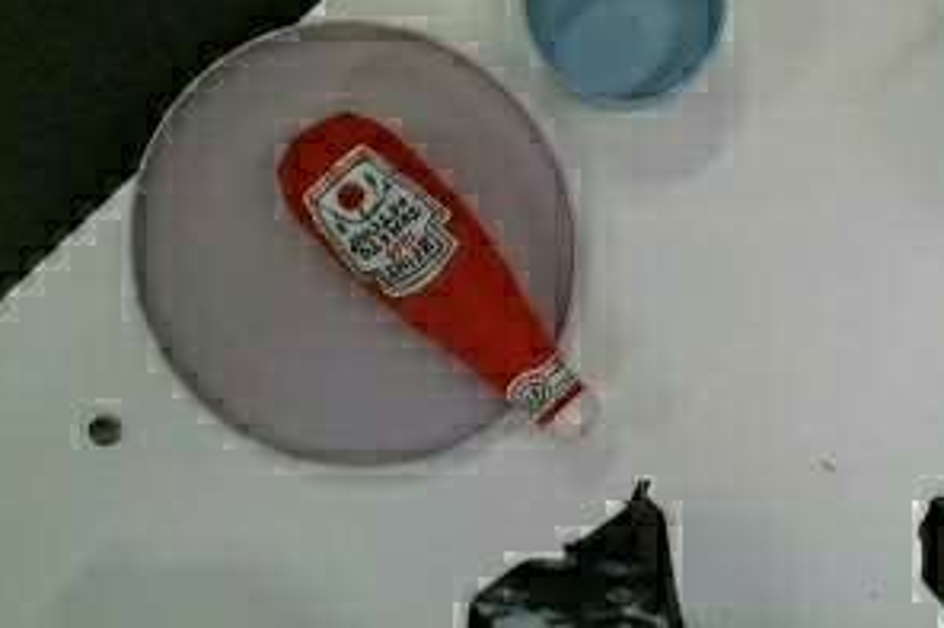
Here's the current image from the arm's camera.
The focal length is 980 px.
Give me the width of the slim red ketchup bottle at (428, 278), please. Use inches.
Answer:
2.4in
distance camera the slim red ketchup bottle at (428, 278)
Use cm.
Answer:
50.9cm
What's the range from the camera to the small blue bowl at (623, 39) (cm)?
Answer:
54.6cm
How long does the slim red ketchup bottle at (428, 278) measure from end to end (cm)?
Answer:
21.4cm
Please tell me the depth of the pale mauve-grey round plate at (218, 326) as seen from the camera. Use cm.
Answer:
52.4cm
